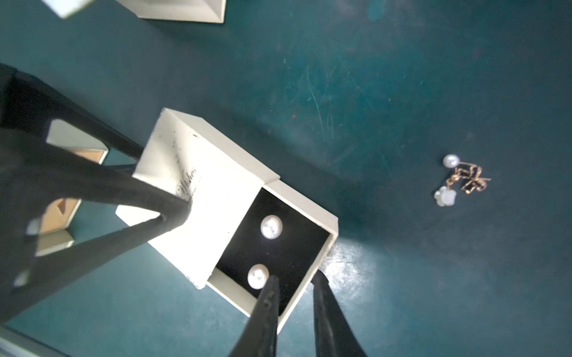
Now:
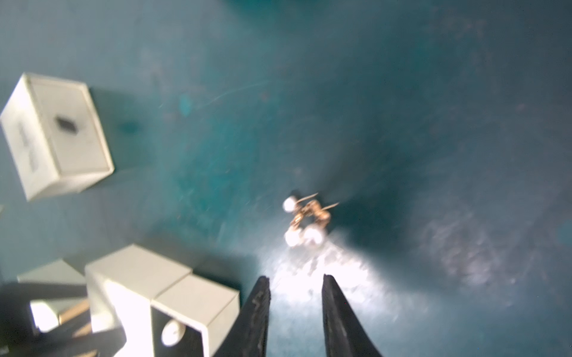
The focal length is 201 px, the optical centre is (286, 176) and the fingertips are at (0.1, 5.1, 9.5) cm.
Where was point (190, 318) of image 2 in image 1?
[314, 218]
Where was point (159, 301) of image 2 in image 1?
[271, 188]
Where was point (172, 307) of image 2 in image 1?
[289, 200]
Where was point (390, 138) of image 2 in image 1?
out of view
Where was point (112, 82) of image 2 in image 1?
out of view
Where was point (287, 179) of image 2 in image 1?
[455, 138]
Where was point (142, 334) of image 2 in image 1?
[229, 215]
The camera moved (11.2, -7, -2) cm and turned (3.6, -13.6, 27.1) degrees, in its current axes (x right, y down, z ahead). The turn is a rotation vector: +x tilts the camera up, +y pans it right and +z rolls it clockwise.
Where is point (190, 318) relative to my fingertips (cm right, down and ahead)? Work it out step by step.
Same point in image 1: (314, 218)
Lens distortion: small
With the camera's turn undone = (314, 218) rotated by (-3.6, 13.6, -27.1) degrees = (385, 204)
Shift in x = 385 - 190 = 195 px
Pixels from centre = 385 - 286 = 99 px
Depth = (focal length * move right - pixels from centre * move ahead) / shift = (201 * 11.2 - 99 * (-2)) / 195 = (2251.2 - (-198)) / 195 = 2449.2 / 195 = 12.6 cm
Right of the camera ≈ -6.1 cm
Down from the camera ≈ 8.3 cm
From the fingertips = (right, down, depth) - fingertips = (-6.1, 8.3, 12.6) - (0.1, 5.1, 9.5) = (-6.2, 3.2, 3.1) cm
Between the fingers? no
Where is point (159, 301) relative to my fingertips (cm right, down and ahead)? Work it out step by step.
Same point in image 1: (271, 188)
Lens distortion: small
With the camera's turn undone = (271, 188) rotated by (-3.6, 13.6, -27.1) degrees = (328, 195)
Shift in x = 328 - 159 = 169 px
Pixels from centre = 328 - 286 = 42 px
Depth = (focal length * move right - pixels from centre * move ahead) / shift = (201 * 11.2 - 42 * (-2)) / 169 = (2251.2 - (-84)) / 169 = 2335.2 / 169 = 13.8 cm
Right of the camera ≈ -8.8 cm
Down from the camera ≈ 8.1 cm
From the fingertips = (right, down, depth) - fingertips = (-8.8, 8.1, 13.8) - (0.1, 5.1, 9.5) = (-8.9, 3.0, 4.3) cm
Between the fingers? no
